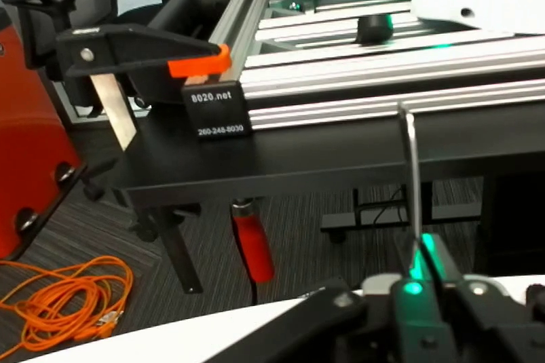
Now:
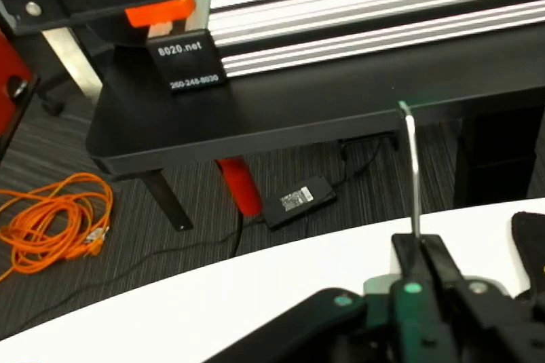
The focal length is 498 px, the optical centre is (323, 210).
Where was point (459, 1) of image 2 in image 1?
[475, 73]
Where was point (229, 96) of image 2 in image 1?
[252, 145]
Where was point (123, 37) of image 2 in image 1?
[165, 93]
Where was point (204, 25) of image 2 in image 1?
[236, 78]
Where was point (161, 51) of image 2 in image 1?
[193, 97]
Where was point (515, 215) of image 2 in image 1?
[530, 287]
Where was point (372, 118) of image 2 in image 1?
[387, 170]
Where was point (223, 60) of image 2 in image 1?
[250, 112]
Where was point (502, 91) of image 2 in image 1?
[515, 152]
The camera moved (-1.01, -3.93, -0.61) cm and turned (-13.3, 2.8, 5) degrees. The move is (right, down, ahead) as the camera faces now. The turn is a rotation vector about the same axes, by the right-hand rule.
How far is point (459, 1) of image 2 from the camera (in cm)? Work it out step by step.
Same point in image 1: (475, 73)
Lens distortion: small
Without the rotation = (475, 73) rotated by (13.3, -2.8, -5) degrees = (444, -73)
Shift in y = -73 - 1 = -74 px
Pixels from centre = -73 - 210 = -283 px
Depth = (focal length × move down - pixels from centre × move ahead) / shift = (498 × (-3.93) - (-283) × (-0.61)) / (-74) = (-1957.14 - 172.63) / (-74) = -2129.77 / (-74) = 28.8 cm
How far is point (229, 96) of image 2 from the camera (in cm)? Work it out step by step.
Same point in image 1: (252, 145)
Lens distortion: small
Without the rotation = (252, 145) rotated by (13.3, -2.8, -5) degrees = (211, 29)
Shift in y = 29 - 96 = -67 px
Pixels from centre = 29 - 210 = -181 px
Depth = (focal length × move down - pixels from centre × move ahead) / shift = (498 × (-3.93) - (-181) × (-0.61)) / (-67) = (-1957.14 - 110.41) / (-67) = -2067.55 / (-67) = 30.9 cm
